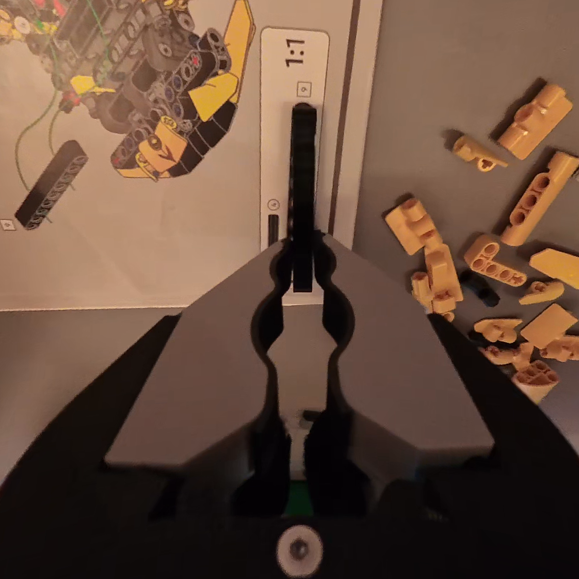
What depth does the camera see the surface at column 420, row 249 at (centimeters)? 17.2 centimeters or so.
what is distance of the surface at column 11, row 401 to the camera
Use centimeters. Around 21.7 centimeters.
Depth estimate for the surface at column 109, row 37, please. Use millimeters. 115 millimeters or so.
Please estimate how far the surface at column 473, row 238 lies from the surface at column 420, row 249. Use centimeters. Just about 2.4 centimeters.
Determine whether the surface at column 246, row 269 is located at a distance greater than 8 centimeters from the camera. Yes.
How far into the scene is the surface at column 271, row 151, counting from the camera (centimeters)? Depth: 13.9 centimeters.
